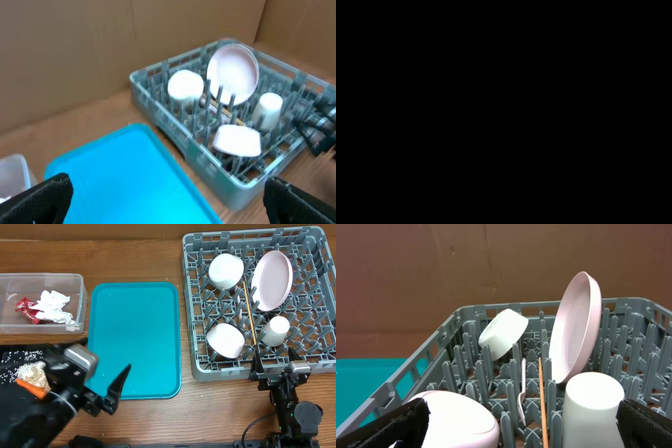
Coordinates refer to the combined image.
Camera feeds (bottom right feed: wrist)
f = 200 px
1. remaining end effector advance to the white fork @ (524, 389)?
Approximately 7.8 in.
